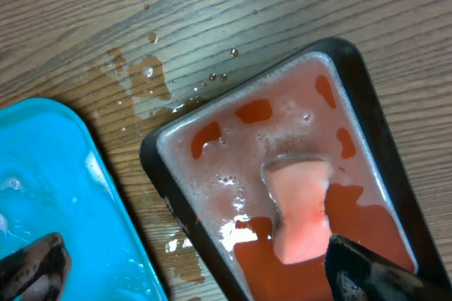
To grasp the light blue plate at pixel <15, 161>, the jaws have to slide left.
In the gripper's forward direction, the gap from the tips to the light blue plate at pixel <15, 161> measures 181 mm.
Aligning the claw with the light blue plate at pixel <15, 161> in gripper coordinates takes 191 mm left and 60 mm down.
